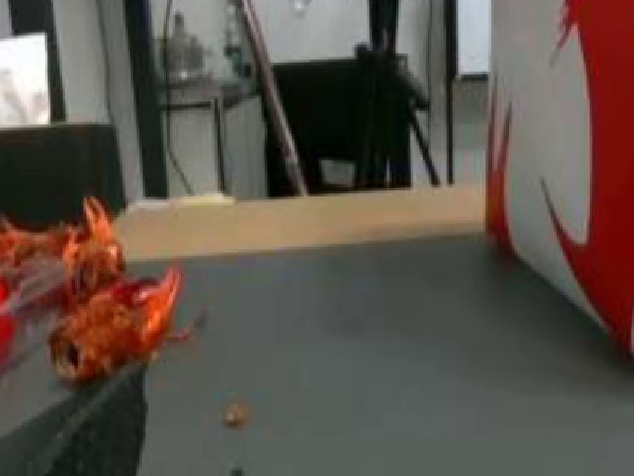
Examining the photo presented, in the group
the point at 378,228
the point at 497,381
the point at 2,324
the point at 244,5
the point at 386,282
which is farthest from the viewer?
the point at 244,5

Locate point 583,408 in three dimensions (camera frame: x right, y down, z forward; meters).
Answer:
(0.107, 0.051, 0.280)

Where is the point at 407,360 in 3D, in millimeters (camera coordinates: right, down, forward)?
(44, 45, 350)

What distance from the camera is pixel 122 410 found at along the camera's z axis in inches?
4.46

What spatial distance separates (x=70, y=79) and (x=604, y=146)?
95.2cm

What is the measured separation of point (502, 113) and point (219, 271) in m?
0.219

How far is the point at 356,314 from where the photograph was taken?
0.423 meters

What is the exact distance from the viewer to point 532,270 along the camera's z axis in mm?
468

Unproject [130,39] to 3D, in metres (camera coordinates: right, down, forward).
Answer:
(-0.334, -0.265, 1.404)

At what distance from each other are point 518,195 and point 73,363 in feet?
0.888

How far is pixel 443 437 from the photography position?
0.273 m

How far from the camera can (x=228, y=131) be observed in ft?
7.008

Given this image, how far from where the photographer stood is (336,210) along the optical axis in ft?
2.432

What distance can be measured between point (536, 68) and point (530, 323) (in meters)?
0.110

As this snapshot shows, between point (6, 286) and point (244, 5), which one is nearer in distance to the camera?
point (6, 286)

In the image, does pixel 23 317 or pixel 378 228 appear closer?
pixel 23 317

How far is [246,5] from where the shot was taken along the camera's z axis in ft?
9.092

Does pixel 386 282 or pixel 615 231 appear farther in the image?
pixel 386 282

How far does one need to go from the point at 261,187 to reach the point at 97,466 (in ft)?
8.654

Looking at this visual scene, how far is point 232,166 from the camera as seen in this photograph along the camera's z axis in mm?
2188

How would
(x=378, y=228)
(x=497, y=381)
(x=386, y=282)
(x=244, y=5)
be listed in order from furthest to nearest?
1. (x=244, y=5)
2. (x=378, y=228)
3. (x=386, y=282)
4. (x=497, y=381)

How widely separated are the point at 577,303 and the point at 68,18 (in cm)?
94.8

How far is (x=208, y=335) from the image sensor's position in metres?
0.417
